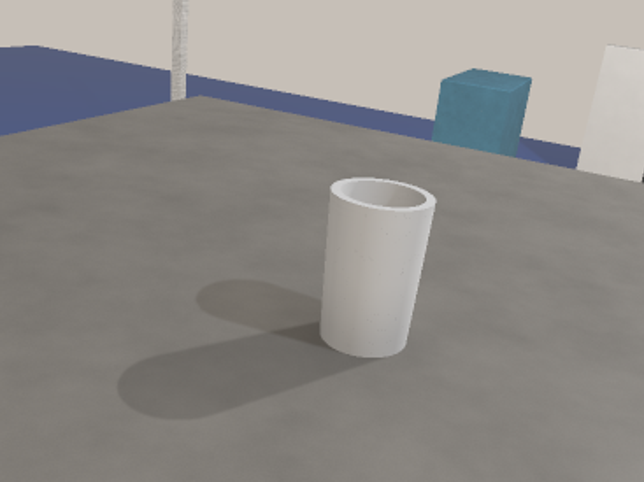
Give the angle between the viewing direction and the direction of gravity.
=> ~69 degrees
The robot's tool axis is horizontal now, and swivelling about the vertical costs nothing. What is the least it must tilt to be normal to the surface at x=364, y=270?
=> ~2 degrees
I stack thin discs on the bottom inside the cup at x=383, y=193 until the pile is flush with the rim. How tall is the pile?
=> ~2.9 inches
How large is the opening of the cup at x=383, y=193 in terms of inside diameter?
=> ~1.6 inches
